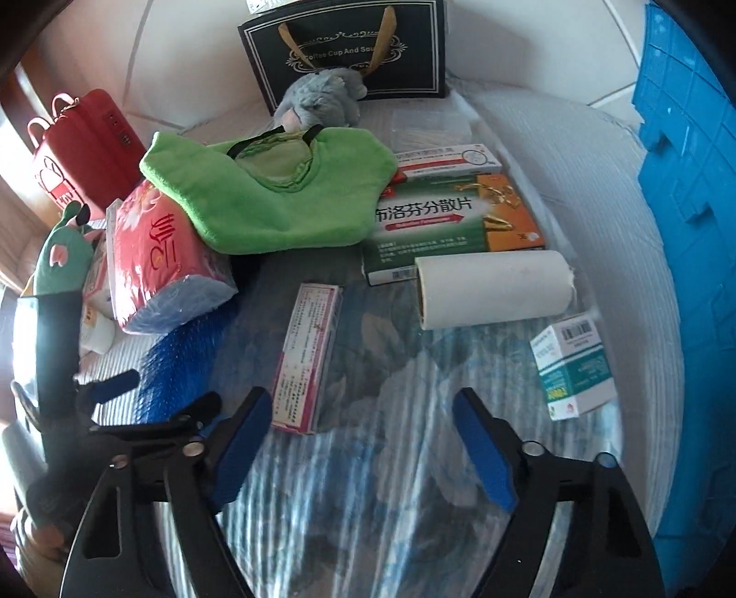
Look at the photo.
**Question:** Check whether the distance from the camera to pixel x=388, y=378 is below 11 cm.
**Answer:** Nope

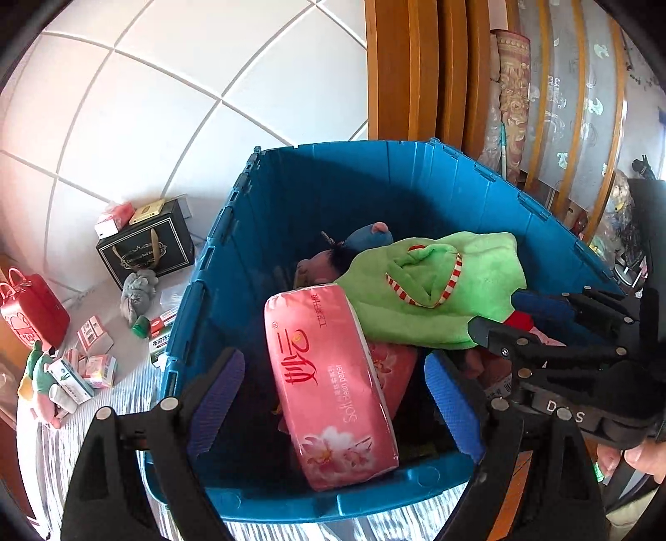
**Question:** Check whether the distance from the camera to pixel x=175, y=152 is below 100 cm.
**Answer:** Yep

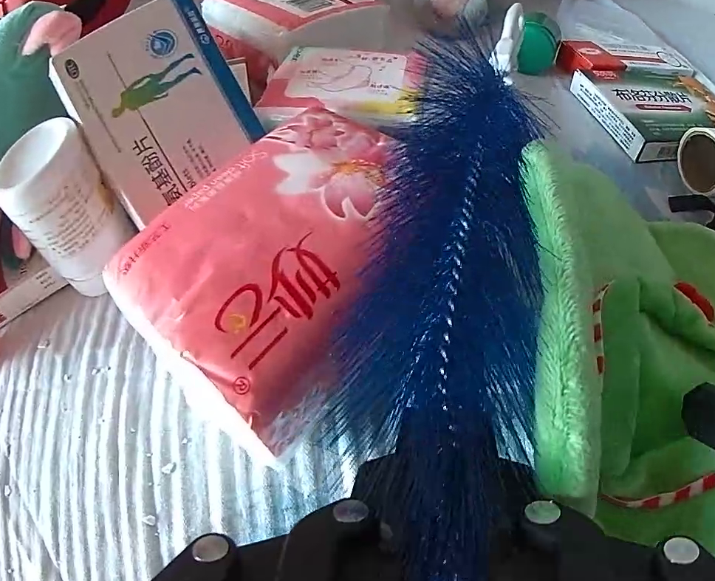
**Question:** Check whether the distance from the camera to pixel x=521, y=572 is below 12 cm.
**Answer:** Yep

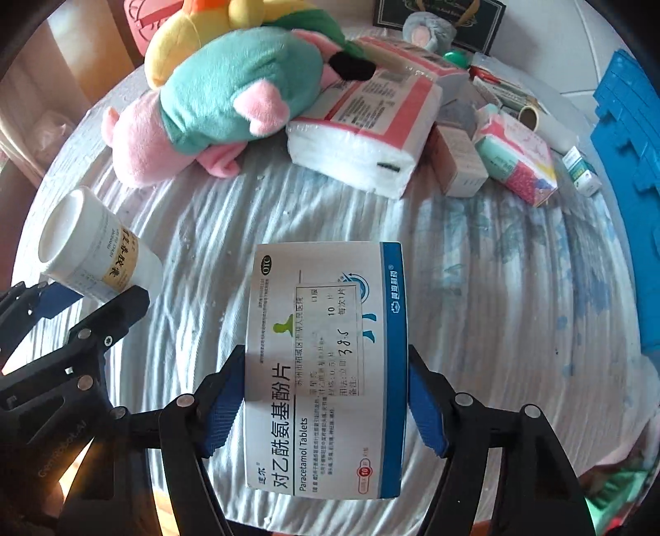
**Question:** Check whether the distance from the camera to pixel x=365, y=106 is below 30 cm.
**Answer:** Yep

